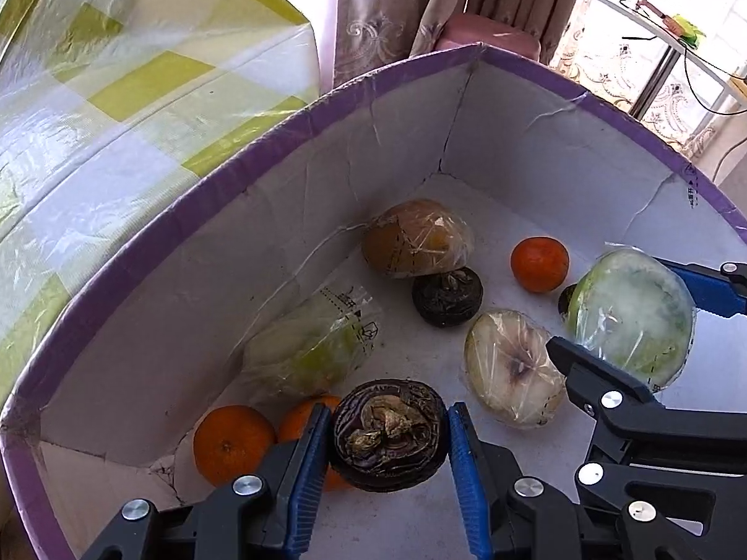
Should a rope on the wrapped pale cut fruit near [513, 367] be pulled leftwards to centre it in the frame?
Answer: yes
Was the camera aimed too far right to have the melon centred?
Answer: no
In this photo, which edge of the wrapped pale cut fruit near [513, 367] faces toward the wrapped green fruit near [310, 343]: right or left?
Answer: left
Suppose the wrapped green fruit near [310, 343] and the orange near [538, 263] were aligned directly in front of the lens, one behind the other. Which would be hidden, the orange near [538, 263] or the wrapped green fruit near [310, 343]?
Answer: the orange
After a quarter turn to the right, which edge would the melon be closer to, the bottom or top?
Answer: bottom
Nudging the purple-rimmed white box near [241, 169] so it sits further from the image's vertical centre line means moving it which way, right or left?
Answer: left
